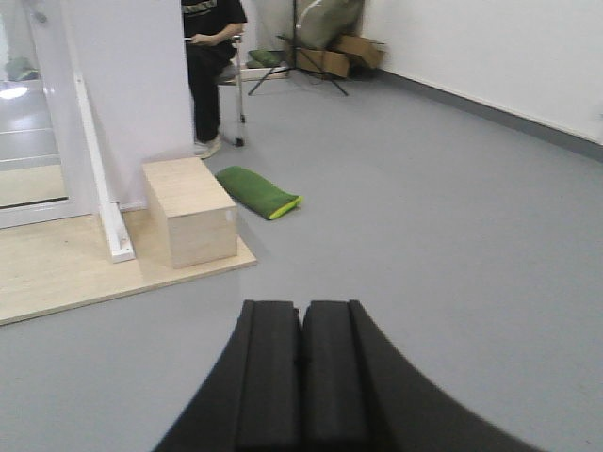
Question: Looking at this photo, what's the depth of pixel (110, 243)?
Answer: That's 1.69 metres.

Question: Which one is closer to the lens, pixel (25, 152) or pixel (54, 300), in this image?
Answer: Pixel (54, 300) is closest.

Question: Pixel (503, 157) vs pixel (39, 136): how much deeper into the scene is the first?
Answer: 1.01 metres, approximately.

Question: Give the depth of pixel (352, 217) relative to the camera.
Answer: That's 2.08 metres.

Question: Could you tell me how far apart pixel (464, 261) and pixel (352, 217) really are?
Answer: Roughly 0.51 metres.

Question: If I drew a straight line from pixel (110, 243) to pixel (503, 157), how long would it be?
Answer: The distance is about 2.25 metres.

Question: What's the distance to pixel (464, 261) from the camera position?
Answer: Roughly 1.81 metres.

